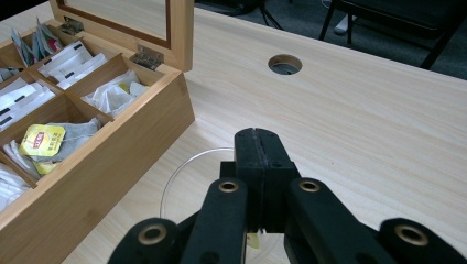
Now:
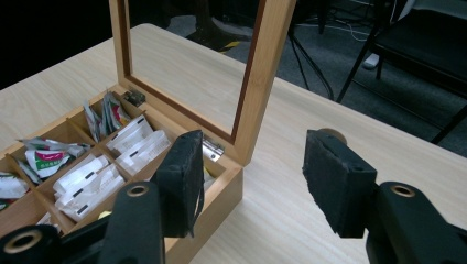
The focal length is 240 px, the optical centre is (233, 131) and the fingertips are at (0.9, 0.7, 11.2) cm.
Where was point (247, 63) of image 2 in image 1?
out of view
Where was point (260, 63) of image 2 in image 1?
out of view
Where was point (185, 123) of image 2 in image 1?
[124, 42]
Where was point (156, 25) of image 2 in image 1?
out of view
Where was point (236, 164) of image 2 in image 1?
[175, 69]
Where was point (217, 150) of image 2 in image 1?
[157, 63]
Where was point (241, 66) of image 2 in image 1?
out of view
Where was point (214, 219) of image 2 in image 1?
[160, 131]
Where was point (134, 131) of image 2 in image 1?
[72, 57]
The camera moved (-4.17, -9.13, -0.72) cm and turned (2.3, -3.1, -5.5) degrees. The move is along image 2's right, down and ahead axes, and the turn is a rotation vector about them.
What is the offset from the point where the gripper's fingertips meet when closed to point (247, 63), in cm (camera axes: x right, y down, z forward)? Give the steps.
In image 1: out of view, so can't triangulate
Estimated depth ≈ 20.1 cm
Right of the camera = (x − centre x) × depth / focal length = (247 − 233) × 20.1 / 240 = 1.2 cm
Down from the camera = (y − centre y) × depth / focal length = (63 − 131) × 20.1 / 240 = -5.7 cm
From the fingertips = (right, down, depth) − fingertips = (1.2, -5.7, 20.1) − (0.9, 0.7, 11.2) = (0.3, -6.4, 8.9) cm
Is that point where the fingertips would close? no
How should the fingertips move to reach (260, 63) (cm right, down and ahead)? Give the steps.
In image 1: out of view, so can't triangulate
Estimated depth ≈ 19.3 cm
Right of the camera = (x − centre x) × depth / focal length = (260 − 233) × 19.3 / 240 = 2.2 cm
Down from the camera = (y − centre y) × depth / focal length = (63 − 131) × 19.3 / 240 = -5.5 cm
From the fingertips = (right, down, depth) − fingertips = (2.2, -5.5, 19.3) − (0.9, 0.7, 11.2) = (1.3, -6.2, 8.1) cm
Is that point where the fingertips would close? no
